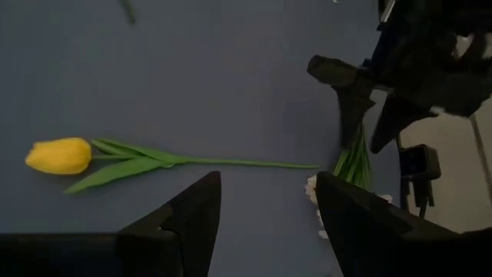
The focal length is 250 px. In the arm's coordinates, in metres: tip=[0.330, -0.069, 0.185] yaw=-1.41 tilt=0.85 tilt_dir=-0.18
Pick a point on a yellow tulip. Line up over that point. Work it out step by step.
Yellow tulip: at (59, 156)
Going straight down, the gripper lands at: (196, 227)
Offset right in the picture ≈ -0.131 m
Offset up in the picture ≈ 0.052 m
Picture right, in the arm's axes = (cos(yaw), sin(yaw)) = (cos(-1.41), sin(-1.41)) = (0.160, -0.987)
Picture up, in the arm's axes = (-sin(yaw), cos(yaw)) = (0.987, 0.160)
Move = offset right × picture right + offset up × picture up = -0.131 × (0.160, -0.987) + 0.052 × (0.987, 0.160) = (0.030, 0.138) m
New position = tip + move = (0.330, -0.069) + (0.030, 0.138) = (0.360, 0.069) m
Length of the move = √(0.030² + 0.138²) = 0.141 m
Lined up before the move (within 0.02 m)? 0.141 ≥ 0.02, so no
